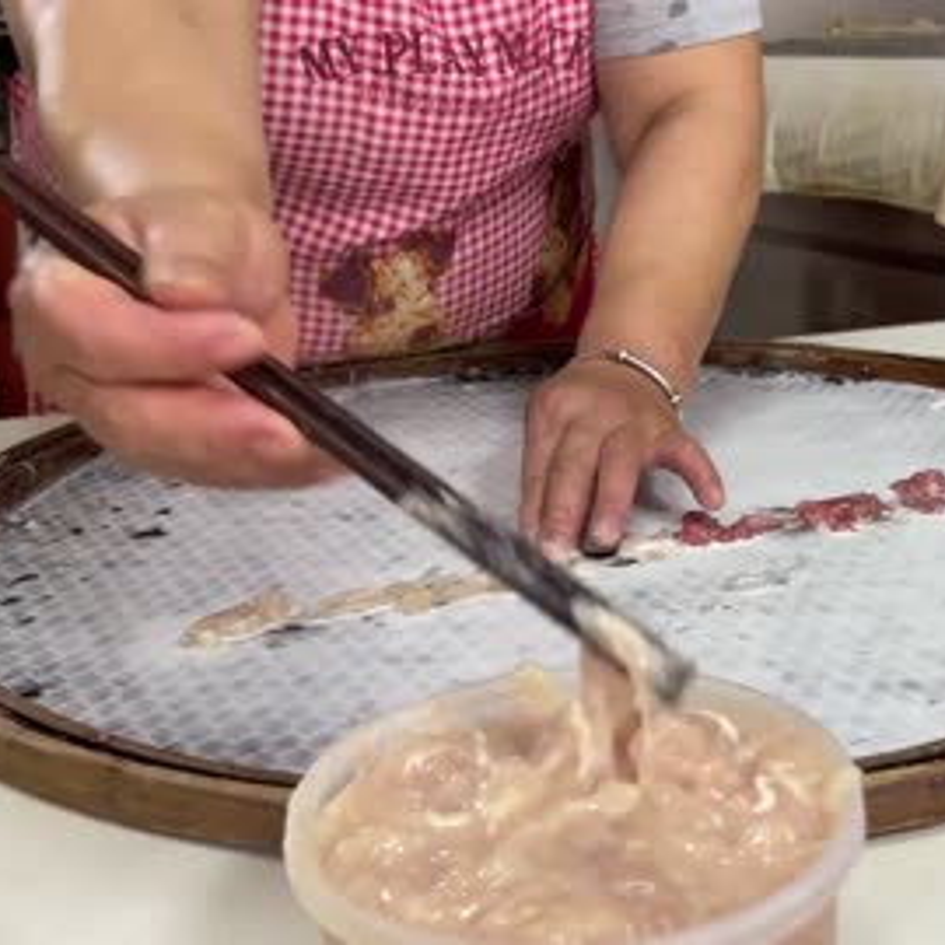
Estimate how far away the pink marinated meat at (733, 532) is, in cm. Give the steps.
Edges: (677, 529), (782, 528)
Real span ≈ 5.5 cm
Apparent span = √((782 − 677)² + (529 − 528)²) = 105 px
Focal length ≈ 1710 px
Depth = focal length × real span / apparent span = 1710 × 5.5 / 105 = 89.6 cm
